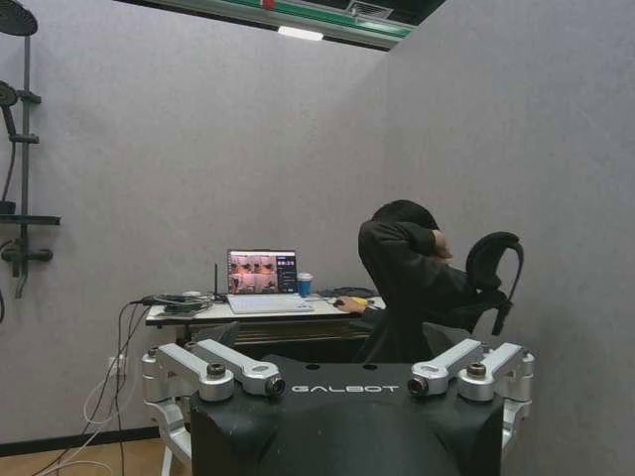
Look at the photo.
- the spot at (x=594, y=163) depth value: 1.09 metres
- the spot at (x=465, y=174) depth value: 1.61 metres
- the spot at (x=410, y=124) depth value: 2.04 metres
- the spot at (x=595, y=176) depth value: 1.09 metres
